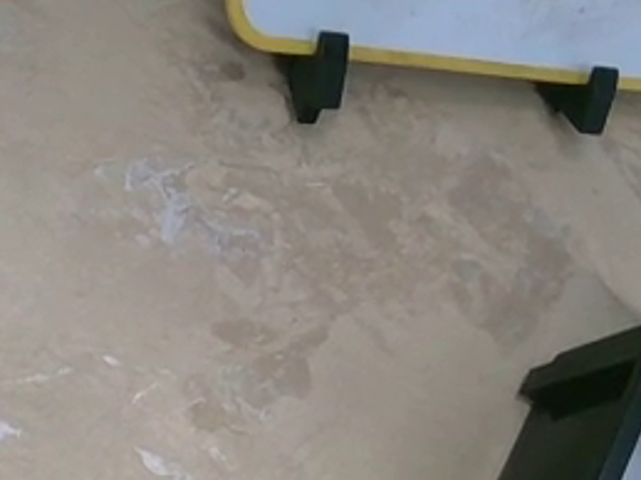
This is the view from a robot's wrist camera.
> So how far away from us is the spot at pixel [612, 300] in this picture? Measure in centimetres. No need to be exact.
50 centimetres
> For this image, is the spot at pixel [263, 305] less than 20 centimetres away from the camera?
No
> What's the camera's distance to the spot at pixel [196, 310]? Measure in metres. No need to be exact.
0.39 metres
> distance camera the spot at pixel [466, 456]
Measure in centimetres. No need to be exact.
43 centimetres
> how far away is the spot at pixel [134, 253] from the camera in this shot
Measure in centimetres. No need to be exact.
39 centimetres
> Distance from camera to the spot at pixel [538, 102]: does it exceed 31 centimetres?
Yes
